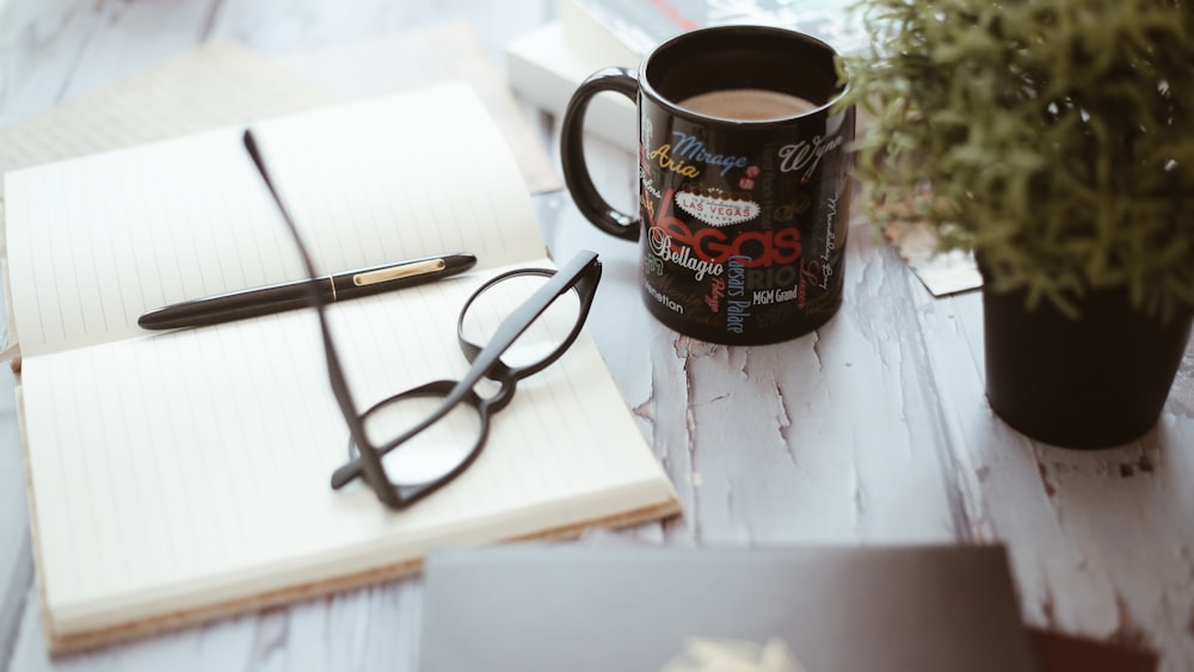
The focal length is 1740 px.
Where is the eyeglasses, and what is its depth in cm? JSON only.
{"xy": [455, 407], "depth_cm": 64.5}
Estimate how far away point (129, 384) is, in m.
0.669
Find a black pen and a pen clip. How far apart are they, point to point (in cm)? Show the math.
Black pen: at (300, 291), depth: about 69.9 cm
Pen clip: at (398, 272), depth: about 70.8 cm
Difference across the image: about 3.9 cm
Depth difference = 70.8 - 69.9 = 0.9 cm
Distance = sqrt(difference across the image^2 + depth difference^2) = sqrt(3.9^2 + 0.9^2) = 4.0 cm
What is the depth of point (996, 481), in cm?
63.5
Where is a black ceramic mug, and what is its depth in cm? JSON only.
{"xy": [731, 182], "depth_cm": 64.5}
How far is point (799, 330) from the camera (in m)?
0.696
